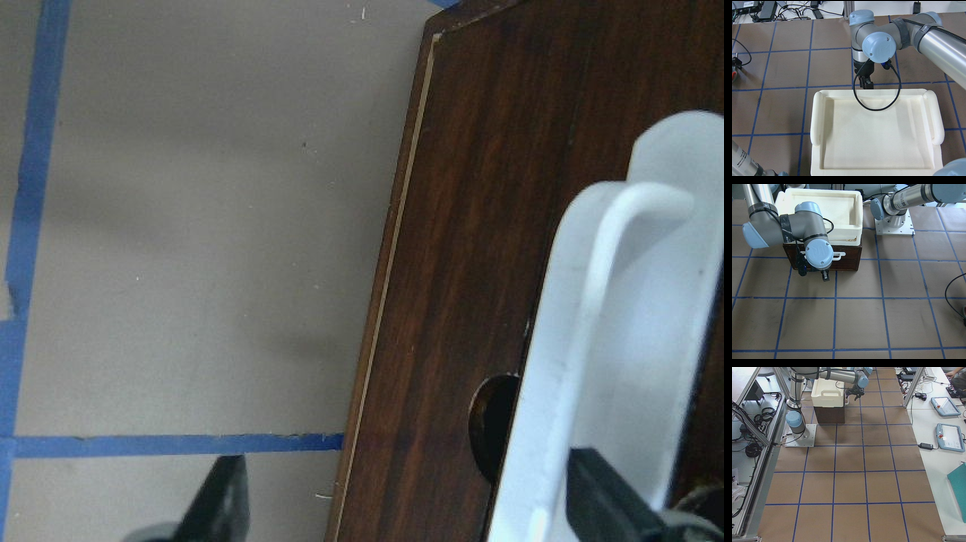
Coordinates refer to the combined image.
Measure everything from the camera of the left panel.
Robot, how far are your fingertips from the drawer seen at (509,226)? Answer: ~3.7 inches
